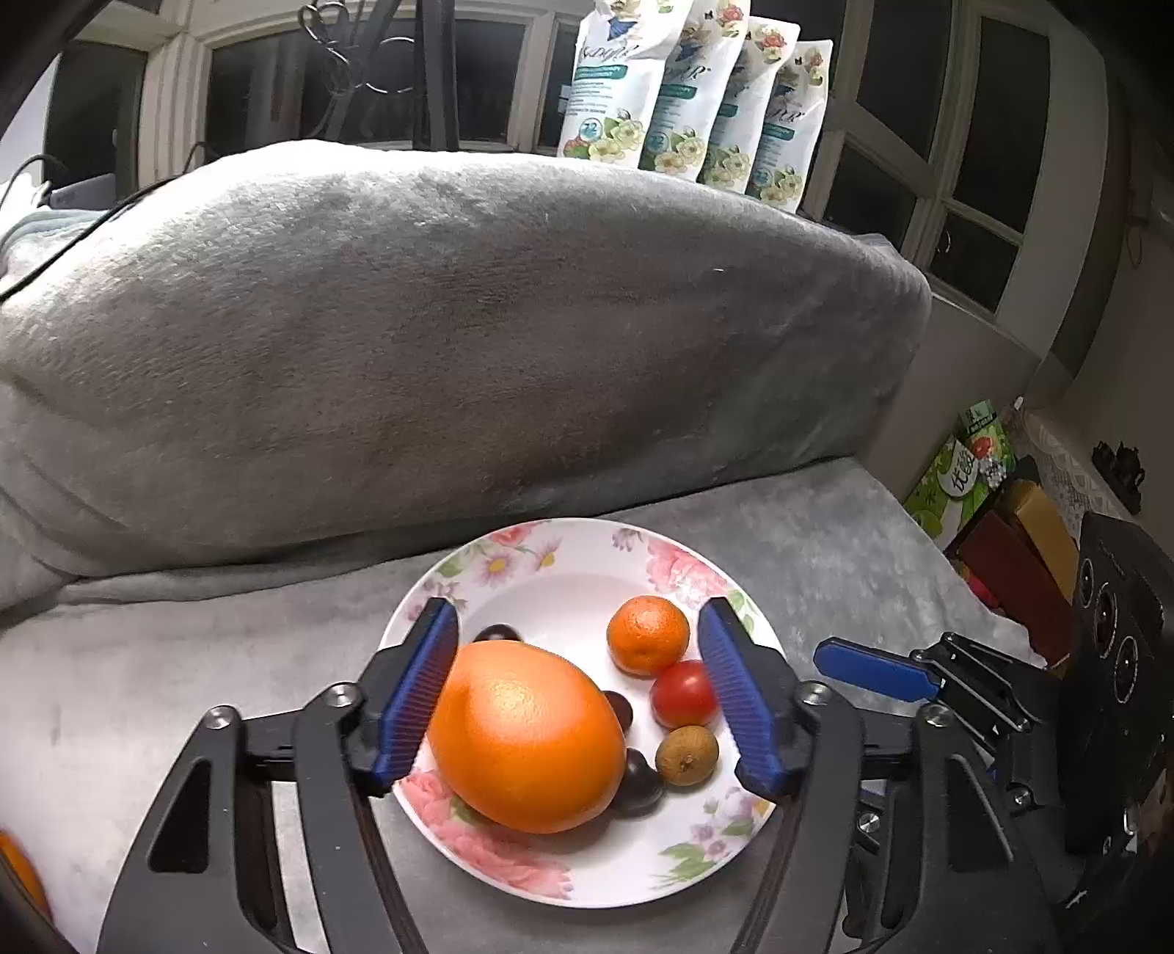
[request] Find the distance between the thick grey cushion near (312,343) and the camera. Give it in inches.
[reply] 5.2
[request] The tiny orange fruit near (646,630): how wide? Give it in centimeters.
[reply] 3.7
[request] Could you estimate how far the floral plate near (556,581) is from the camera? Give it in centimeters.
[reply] 21.8
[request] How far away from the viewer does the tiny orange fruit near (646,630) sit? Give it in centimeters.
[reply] 18.3
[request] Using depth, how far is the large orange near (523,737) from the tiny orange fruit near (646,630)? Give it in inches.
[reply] 3.2
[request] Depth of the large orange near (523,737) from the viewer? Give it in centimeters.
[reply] 11.8
